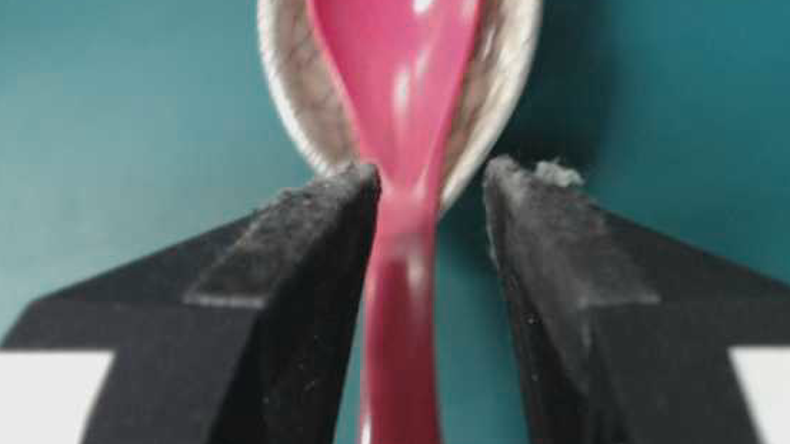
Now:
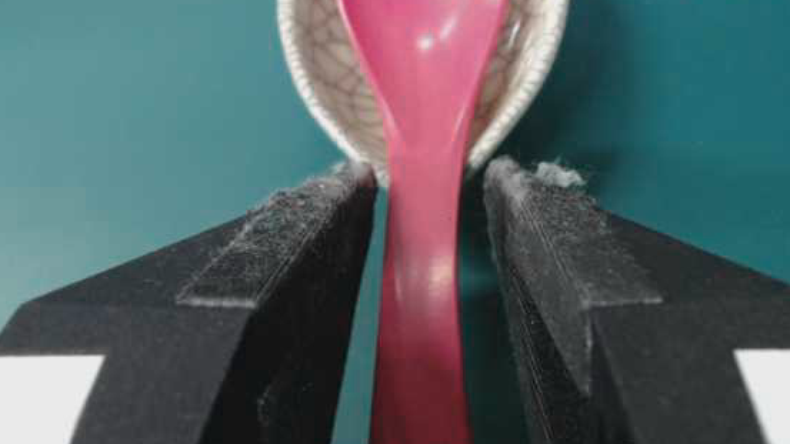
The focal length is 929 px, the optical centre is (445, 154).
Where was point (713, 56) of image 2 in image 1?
[694, 30]
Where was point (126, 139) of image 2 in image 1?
[135, 152]
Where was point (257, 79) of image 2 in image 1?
[252, 81]
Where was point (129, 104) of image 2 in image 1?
[133, 116]
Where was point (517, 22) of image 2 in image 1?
[493, 24]
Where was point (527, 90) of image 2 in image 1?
[504, 109]
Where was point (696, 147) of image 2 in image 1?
[676, 131]
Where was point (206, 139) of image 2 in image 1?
[209, 148]
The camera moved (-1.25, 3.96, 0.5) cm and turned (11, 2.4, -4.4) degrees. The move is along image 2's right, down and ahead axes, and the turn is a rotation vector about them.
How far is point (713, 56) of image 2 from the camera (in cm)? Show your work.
In image 1: (694, 30)
Lens distortion: small
Without the rotation = (694, 30) rotated by (-11, -2.4, 4.4) degrees = (653, 227)
Parallax in y = 227 - 56 = 171 px
Pixels from centre = 227 - 154 = 73 px
Depth = (focal length * move down - pixels from centre * move ahead) / parallax = (929 * 3.96 - 73 * 0.5) / 171 = (3678.84 - 36.5) / 171 = 3642.34 / 171 = 21.3 cm
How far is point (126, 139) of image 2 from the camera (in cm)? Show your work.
In image 1: (135, 152)
Lens distortion: small
Without the rotation = (135, 152) rotated by (-11, -2.4, 4.4) degrees = (80, 307)
Parallax in y = 307 - 139 = 168 px
Pixels from centre = 307 - 154 = 153 px
Depth = (focal length * move down - pixels from centre * move ahead) / parallax = (929 * 3.96 - 153 * 0.5) / 168 = (3678.84 - 76.5) / 168 = 3602.34 / 168 = 21.4 cm
